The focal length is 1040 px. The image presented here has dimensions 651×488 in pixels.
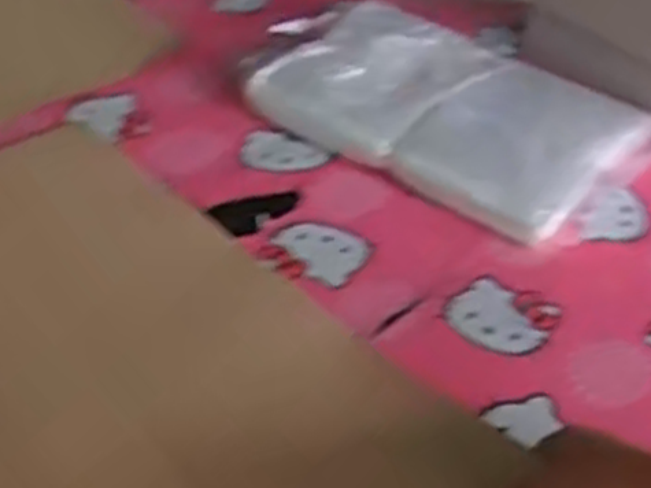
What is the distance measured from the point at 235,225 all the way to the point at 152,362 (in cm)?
22.1

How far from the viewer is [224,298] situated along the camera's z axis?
0.763 metres

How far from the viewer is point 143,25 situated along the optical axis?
3.693 feet

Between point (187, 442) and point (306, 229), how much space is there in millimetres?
287

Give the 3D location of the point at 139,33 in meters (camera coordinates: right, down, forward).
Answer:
(-0.197, -0.223, 1.123)

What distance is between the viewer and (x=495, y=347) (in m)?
0.769

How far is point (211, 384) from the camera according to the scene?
0.664 metres

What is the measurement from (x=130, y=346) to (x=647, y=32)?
56.7 centimetres

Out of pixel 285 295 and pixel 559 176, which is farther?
pixel 559 176

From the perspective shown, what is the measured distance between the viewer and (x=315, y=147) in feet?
3.133

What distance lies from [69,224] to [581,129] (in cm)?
44.2

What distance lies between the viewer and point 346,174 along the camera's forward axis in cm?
90.7

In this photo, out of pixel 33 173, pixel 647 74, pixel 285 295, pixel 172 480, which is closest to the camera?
pixel 172 480

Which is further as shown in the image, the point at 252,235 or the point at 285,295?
the point at 252,235

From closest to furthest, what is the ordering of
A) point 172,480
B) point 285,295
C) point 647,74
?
point 172,480
point 285,295
point 647,74

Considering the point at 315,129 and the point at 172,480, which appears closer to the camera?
the point at 172,480

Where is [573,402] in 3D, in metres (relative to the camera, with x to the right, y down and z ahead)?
(0.177, 0.113, 0.733)

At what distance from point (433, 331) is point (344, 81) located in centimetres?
30.9

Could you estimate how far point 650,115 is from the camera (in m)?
0.978

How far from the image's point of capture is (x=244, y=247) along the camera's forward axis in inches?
32.99

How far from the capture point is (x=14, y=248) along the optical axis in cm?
79.3

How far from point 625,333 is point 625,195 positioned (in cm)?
17.5

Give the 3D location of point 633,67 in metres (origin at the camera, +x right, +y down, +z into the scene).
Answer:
(0.298, -0.171, 0.992)
